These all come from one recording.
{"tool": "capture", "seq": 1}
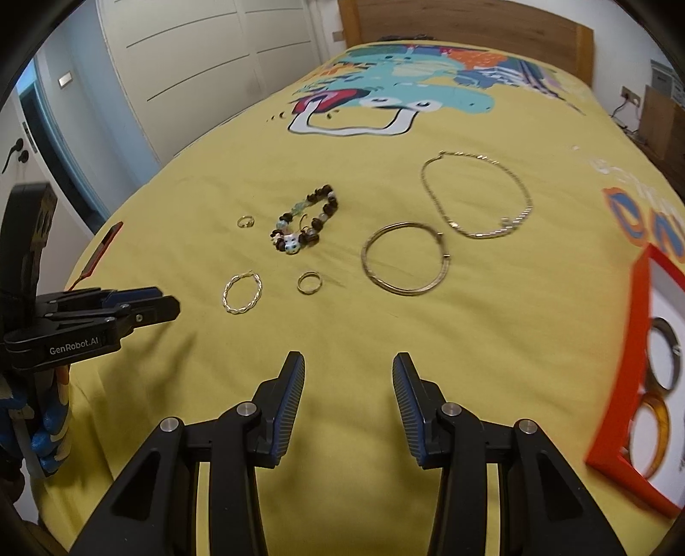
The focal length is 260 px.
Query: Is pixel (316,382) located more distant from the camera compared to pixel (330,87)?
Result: No.
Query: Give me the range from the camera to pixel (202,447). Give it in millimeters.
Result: 61
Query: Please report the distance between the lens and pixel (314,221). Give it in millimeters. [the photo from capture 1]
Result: 231
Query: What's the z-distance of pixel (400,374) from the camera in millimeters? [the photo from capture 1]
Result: 103
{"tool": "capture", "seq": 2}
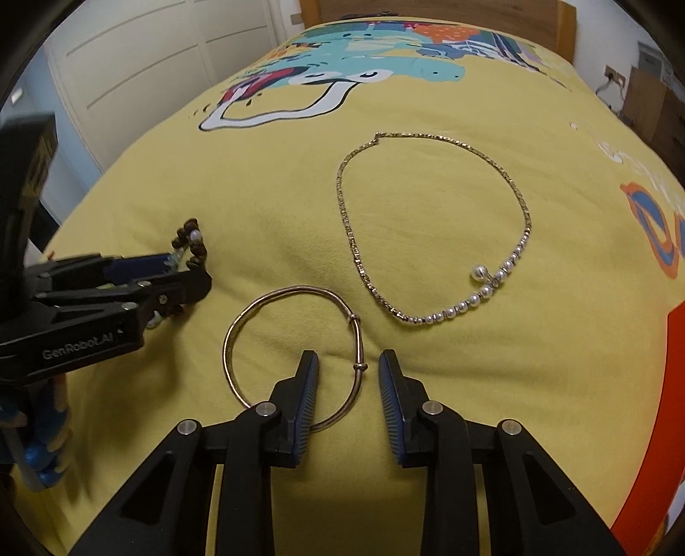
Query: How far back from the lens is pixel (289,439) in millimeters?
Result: 66
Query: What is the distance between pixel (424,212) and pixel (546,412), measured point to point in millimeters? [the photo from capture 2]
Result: 110
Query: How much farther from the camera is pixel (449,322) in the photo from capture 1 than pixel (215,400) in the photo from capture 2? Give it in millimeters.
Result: 62
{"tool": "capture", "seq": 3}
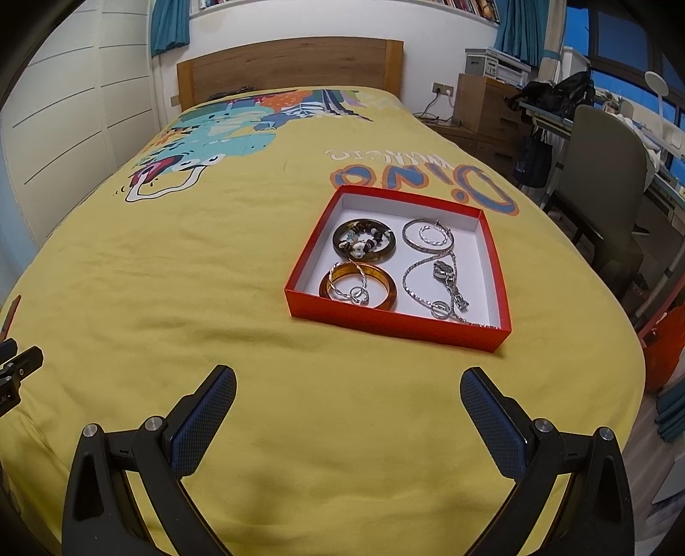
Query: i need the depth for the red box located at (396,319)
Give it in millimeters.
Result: 211
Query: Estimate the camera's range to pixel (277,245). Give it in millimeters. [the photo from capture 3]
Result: 307
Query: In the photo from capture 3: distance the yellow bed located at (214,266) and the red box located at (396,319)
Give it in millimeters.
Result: 219
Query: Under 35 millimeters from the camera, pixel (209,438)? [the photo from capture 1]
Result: No.
